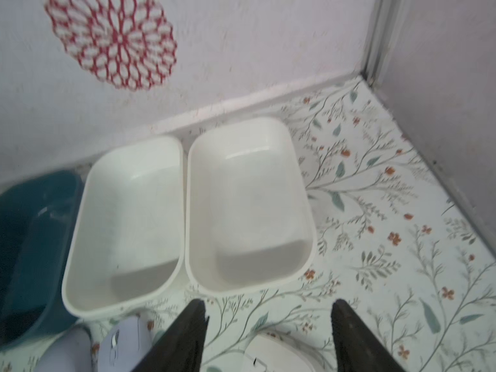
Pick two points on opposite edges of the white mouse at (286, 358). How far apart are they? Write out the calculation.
Actual size ≈ 9.7 cm
Edge pixels: (243, 358), (322, 358)
Apparent size = 322 − 243 = 79 px
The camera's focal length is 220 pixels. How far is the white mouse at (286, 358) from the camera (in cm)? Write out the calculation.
Depth = focal length × actual size / apparent size = 220 × 9.7 / 79 = 27.0 cm
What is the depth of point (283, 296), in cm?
29.5
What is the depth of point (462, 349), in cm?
24.2
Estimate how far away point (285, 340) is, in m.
0.274
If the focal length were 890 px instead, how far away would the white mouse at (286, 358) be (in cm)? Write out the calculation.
Depth = focal length × actual size / apparent size = 890 × 9.7 / 79 = 109.3 cm
